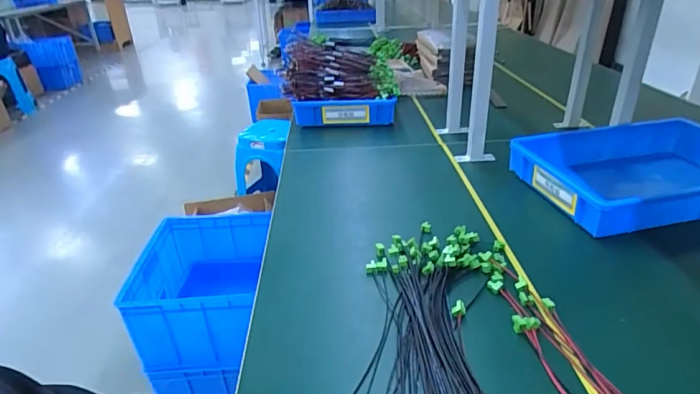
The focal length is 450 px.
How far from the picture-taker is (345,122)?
48.01 inches

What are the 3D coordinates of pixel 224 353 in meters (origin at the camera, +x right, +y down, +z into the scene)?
(-0.305, 0.381, 1.094)

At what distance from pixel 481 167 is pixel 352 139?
0.33 meters

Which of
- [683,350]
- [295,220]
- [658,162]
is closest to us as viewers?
[683,350]

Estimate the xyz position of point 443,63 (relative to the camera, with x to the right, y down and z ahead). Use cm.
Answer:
(32.2, -45.7, 153.8)

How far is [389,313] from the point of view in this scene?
59.9cm

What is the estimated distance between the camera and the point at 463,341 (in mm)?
557

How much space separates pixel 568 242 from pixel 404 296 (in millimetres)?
327

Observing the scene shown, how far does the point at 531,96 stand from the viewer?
1398mm

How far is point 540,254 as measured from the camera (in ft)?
2.55

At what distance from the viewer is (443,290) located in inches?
24.72

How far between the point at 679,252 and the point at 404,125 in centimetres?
69.3

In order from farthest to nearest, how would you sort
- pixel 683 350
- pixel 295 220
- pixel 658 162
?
pixel 658 162
pixel 295 220
pixel 683 350

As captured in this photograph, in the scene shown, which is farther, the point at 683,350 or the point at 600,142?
the point at 600,142

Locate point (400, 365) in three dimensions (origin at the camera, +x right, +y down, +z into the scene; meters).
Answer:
(0.059, 0.199, 0.522)

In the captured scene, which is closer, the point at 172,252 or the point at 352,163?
the point at 352,163

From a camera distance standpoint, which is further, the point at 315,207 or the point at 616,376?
the point at 315,207

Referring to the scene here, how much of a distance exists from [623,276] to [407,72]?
1096 millimetres

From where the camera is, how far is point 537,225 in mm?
830

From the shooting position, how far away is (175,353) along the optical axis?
107.7 cm

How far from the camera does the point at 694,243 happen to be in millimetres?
714

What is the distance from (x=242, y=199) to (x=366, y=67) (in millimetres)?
676

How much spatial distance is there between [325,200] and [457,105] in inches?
21.10
